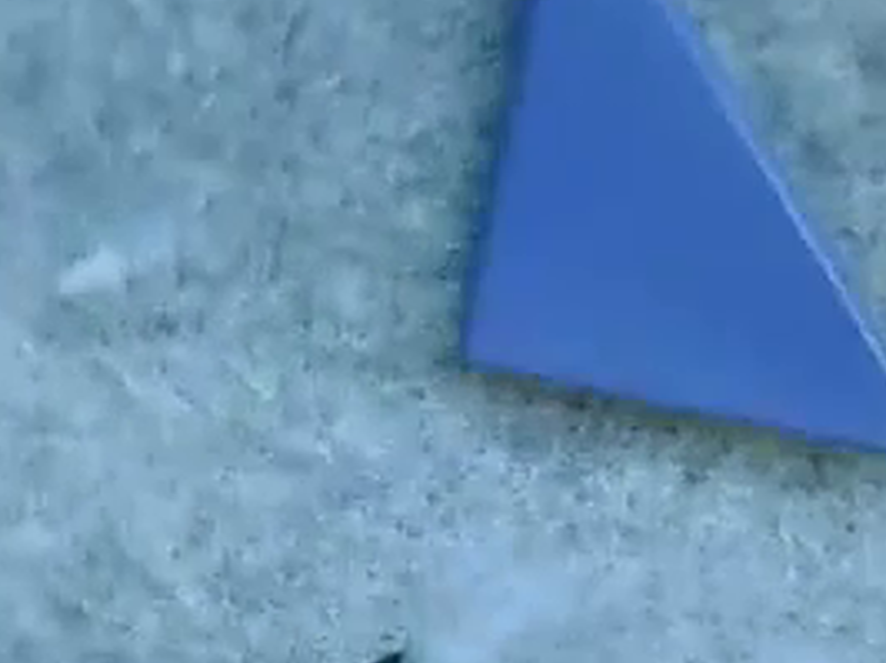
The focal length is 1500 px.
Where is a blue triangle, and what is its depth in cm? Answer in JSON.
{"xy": [657, 234], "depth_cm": 13.5}
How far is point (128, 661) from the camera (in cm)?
16.0
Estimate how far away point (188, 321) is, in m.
0.146
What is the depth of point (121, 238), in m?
0.143
